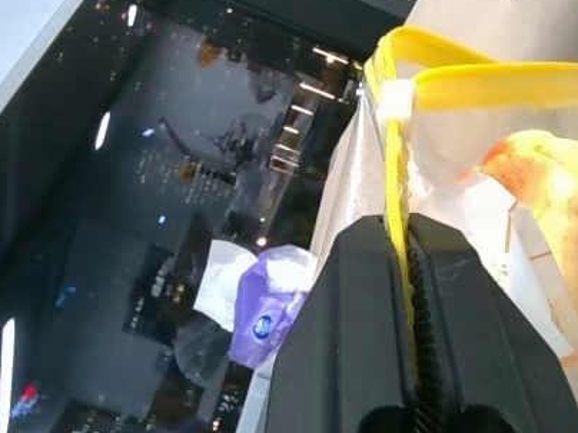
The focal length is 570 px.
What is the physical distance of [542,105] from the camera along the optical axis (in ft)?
0.490

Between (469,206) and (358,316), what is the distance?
7.3 cm

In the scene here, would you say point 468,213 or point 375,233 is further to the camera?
point 468,213

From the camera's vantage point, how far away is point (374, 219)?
87 millimetres

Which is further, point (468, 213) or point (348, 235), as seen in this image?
point (468, 213)

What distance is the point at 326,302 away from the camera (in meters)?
0.071

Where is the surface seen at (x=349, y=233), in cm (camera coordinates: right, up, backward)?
(0.9, -0.2, -8.2)

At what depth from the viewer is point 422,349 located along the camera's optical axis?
72 mm

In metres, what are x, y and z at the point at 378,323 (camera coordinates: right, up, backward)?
(0.011, -0.013, -0.067)

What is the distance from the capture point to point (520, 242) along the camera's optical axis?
125mm

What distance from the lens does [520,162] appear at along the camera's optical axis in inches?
5.78

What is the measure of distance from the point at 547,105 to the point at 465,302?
104 millimetres

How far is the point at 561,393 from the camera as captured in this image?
0.062 metres

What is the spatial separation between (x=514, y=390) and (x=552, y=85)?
4.50 inches

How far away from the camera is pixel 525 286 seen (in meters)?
0.120

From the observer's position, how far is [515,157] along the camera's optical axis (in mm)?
147

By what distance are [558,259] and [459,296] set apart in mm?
85

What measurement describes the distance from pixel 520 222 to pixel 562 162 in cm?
3.1

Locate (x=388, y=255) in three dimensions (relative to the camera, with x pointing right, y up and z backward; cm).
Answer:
(1.4, -0.5, -7.7)
